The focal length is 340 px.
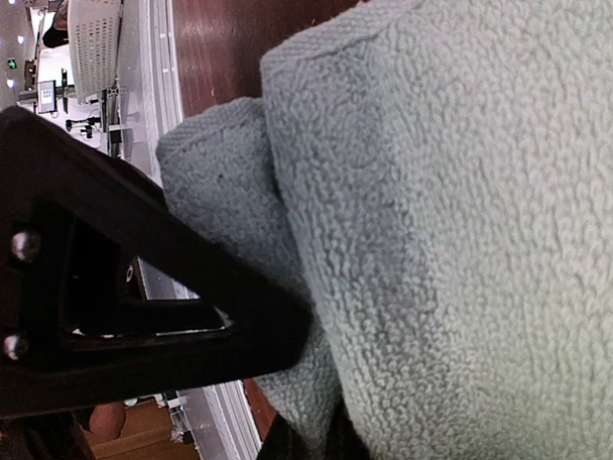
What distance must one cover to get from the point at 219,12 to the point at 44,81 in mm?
3669

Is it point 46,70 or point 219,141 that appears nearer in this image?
point 219,141

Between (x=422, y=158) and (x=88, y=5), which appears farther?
(x=88, y=5)

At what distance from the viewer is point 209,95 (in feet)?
0.499

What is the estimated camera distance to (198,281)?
0.067 metres

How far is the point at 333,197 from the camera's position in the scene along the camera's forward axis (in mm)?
55

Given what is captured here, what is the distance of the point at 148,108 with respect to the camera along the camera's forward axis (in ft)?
0.932

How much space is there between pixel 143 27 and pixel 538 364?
38.9 centimetres

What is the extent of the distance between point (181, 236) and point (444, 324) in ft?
0.168

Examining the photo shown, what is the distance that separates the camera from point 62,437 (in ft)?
0.296

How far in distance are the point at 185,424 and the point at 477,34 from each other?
2.592ft

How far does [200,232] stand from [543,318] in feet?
0.218

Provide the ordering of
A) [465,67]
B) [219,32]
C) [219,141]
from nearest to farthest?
1. [465,67]
2. [219,141]
3. [219,32]

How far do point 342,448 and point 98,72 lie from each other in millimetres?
847

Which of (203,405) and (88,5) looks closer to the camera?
(203,405)

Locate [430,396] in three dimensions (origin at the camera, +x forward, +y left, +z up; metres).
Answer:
(0.053, -0.022, -0.030)

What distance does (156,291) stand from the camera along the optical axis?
446 mm

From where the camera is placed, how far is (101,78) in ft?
2.135

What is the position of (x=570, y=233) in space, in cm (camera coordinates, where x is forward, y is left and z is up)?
(3.4, -3.3, 0.0)

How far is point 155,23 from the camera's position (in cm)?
24.2

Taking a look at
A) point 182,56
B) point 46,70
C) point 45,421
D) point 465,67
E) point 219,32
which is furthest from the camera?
point 46,70

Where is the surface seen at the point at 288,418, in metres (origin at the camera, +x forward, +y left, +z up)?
(0.075, 0.004, -0.046)

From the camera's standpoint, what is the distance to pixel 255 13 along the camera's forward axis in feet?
0.341
